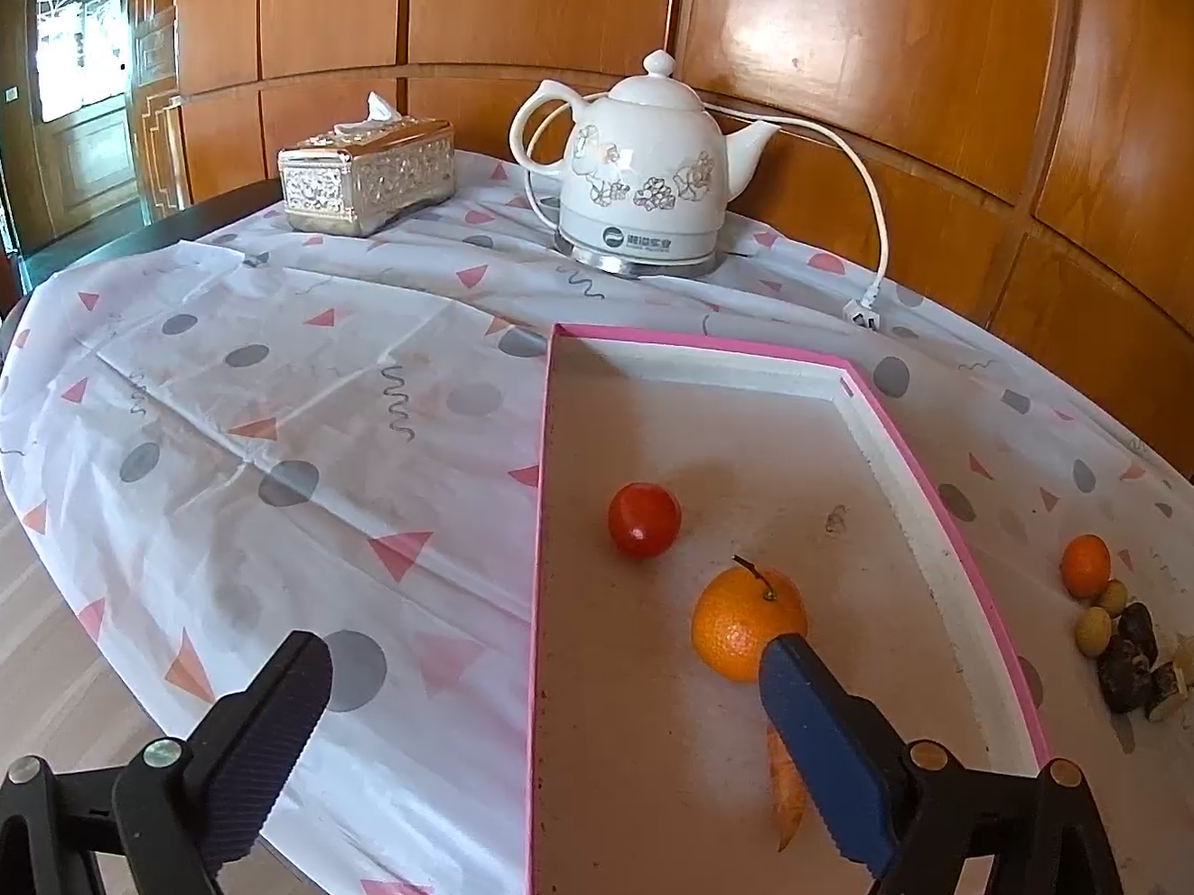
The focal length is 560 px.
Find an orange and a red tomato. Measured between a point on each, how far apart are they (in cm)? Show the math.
Orange: at (746, 608), depth ≈ 16.6 cm
Red tomato: at (646, 515), depth ≈ 20.8 cm
Offset across the image ≈ 3.8 cm
Depth offset = 20.8 - 16.6 = 4.2 cm
Total distance = √(offset across the image² + depth offset²) = √(3.8² + 4.2²) = 5.7 cm
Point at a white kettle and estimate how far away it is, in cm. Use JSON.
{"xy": [650, 172], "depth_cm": 38.1}
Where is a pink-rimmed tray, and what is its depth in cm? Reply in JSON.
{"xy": [661, 877], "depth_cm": 12.9}
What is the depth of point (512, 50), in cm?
51.4
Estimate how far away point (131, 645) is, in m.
0.19
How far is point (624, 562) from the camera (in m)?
0.22
